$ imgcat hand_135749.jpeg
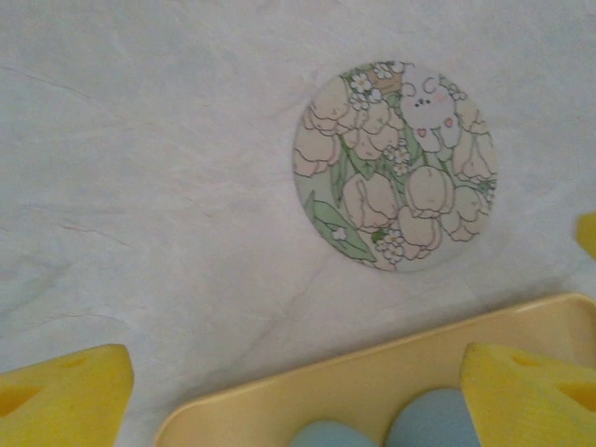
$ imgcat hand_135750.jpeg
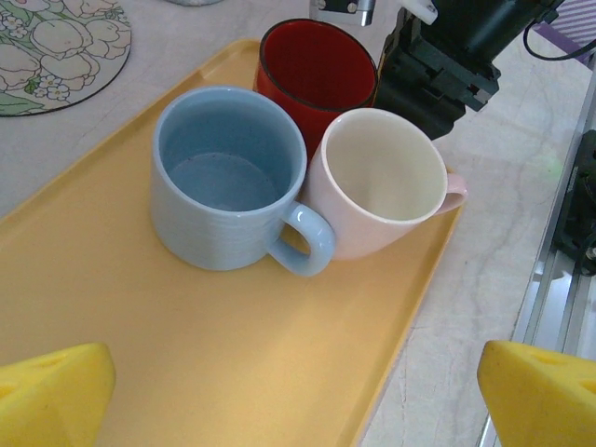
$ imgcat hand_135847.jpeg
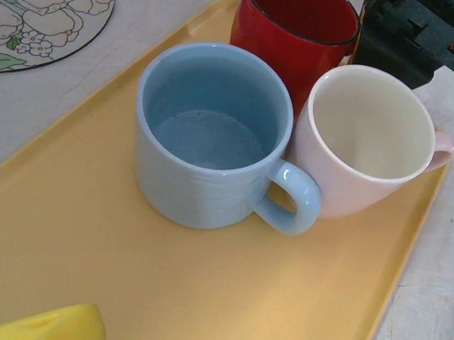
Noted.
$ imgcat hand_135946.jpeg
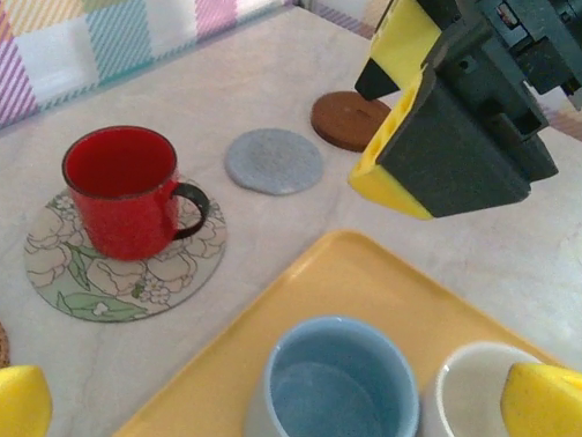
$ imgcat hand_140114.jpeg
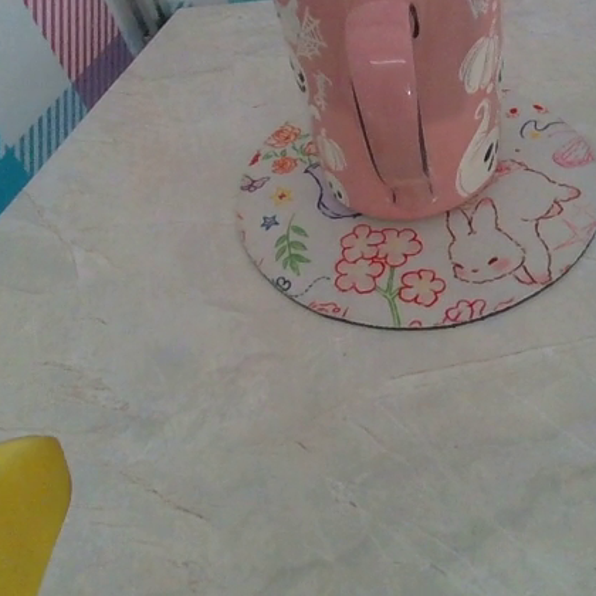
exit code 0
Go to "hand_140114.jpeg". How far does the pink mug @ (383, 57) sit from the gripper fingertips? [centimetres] 10.8 centimeters.
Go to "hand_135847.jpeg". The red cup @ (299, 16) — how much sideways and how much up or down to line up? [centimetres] Right 1.5 centimeters / up 6.9 centimeters.
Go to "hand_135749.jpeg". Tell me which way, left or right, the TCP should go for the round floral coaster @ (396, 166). Right.
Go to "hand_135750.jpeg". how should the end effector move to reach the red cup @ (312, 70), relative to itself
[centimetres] Right 1.5 centimeters / up 5.6 centimeters / forward 24.1 centimeters.
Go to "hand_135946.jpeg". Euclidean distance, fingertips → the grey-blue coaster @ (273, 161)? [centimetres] 42.3 centimeters.
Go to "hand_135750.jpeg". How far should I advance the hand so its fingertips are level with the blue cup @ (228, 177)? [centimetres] 21.2 centimeters.
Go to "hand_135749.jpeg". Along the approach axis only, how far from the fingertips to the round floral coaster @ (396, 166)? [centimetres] 22.7 centimeters.
